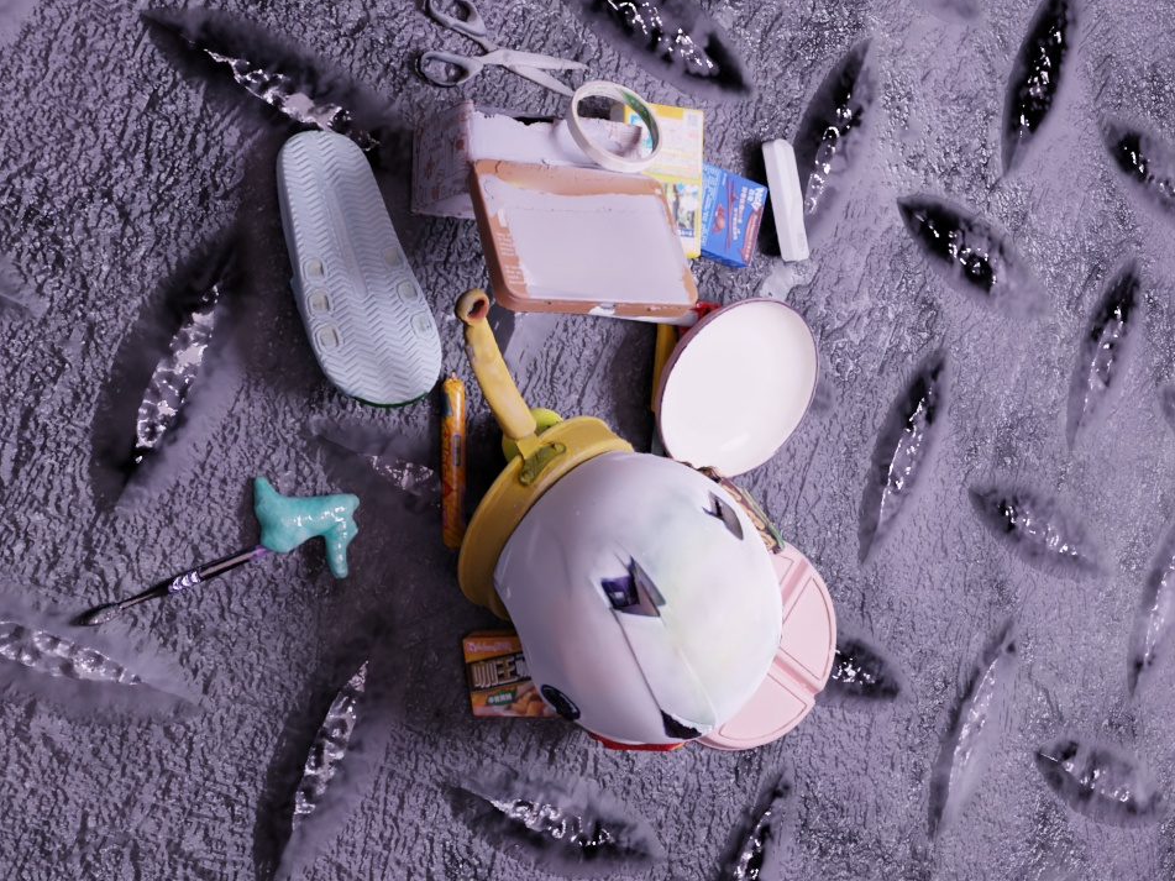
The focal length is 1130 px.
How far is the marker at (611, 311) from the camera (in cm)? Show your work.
Edges: (587, 310), (698, 319)
Actual size across the line of sight ≈ 10.7 cm
Size in the image = √((698 − 587)² + (319 − 310)²) = 111 px
Depth = focal length × actual size ÷ size in the image = 1130 × 10.7 ÷ 111 = 108.9 cm
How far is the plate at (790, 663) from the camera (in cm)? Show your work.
Edges: (806, 556), (728, 751)
Actual size across the line of sight ≈ 21.8 cm
Size in the image = √((806 − 728)² + (751 − 556)²) = 210 px
Depth = focal length × actual size ÷ size in the image = 1130 × 21.8 ÷ 210 = 117.3 cm
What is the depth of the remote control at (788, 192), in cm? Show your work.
Edges: (775, 139), (798, 261)
Actual size across the line of sight ≈ 12.8 cm
Size in the image = √((798 − 775)² + (261 − 139)²) = 124 px
Depth = focal length × actual size ÷ size in the image = 1130 × 12.8 ÷ 124 = 116.6 cm
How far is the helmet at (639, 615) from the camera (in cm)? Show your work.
Edges: (637, 453), (637, 743)
Actual size across the line of sight ≈ 23.4 cm
Size in the image = 743 − 453 = 290 px
Depth = focal length × actual size ÷ size in the image = 1130 × 23.4 ÷ 290 = 91.2 cm
